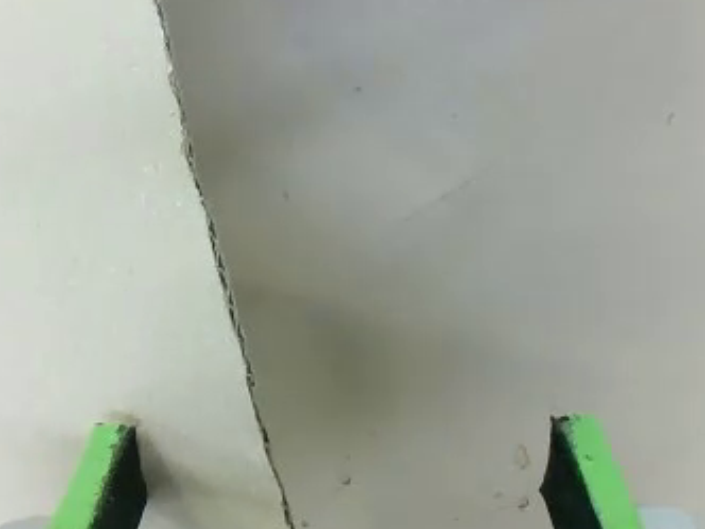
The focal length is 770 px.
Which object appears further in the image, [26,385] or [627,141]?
[627,141]

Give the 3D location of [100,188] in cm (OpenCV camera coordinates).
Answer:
(-5.0, -1.5, 14.6)

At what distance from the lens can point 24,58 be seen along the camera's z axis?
0.497 ft

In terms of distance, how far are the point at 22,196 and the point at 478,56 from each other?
0.208 m

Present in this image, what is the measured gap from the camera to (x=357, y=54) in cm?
30.2

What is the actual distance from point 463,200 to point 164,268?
19.1 centimetres

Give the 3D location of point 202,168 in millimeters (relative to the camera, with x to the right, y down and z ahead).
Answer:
(-59, -38, 298)

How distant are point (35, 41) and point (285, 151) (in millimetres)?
158

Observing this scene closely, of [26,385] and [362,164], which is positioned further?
[362,164]

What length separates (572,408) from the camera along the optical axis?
1.073 ft

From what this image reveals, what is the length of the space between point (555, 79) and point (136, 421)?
23.4 centimetres

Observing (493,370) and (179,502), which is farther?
(493,370)

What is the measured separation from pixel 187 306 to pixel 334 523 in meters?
0.206

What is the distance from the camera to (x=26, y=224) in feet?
0.524

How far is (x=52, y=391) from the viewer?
0.166m

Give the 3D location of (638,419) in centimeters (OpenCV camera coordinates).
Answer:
(13.1, 7.2, 33.2)

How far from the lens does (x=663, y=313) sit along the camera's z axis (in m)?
0.329

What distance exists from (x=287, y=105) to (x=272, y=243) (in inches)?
2.18

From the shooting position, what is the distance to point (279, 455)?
312 millimetres

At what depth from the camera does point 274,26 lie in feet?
0.973

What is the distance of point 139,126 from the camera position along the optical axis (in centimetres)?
13.9
